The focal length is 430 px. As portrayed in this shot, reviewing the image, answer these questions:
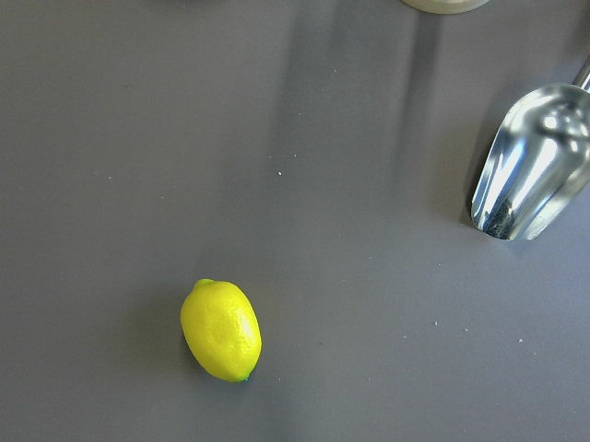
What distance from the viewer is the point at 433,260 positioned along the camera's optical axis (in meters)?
0.41

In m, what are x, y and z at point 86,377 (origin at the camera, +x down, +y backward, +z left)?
(0.149, -0.403, 0.199)

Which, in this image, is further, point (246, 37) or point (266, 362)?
point (246, 37)

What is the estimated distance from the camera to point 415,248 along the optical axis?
0.41 meters

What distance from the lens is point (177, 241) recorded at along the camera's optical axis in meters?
0.41

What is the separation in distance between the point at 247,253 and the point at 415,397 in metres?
0.21

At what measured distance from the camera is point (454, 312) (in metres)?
0.41

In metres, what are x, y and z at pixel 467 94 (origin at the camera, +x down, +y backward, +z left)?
(-0.126, -0.428, -0.173)

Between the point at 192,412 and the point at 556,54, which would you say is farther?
the point at 556,54

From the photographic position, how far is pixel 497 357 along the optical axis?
0.40 m

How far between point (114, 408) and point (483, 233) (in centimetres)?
38.9

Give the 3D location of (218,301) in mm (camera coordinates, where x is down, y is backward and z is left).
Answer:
(68, -354, 65)

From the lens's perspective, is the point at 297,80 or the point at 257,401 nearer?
the point at 257,401

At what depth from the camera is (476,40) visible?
1.424 ft

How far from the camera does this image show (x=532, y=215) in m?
0.39

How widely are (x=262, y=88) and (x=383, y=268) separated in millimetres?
216

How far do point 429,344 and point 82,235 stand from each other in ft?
1.15

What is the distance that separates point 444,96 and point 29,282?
448mm

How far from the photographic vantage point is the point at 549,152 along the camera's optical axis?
0.39m

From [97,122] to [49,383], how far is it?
0.839 feet

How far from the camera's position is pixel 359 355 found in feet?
1.32
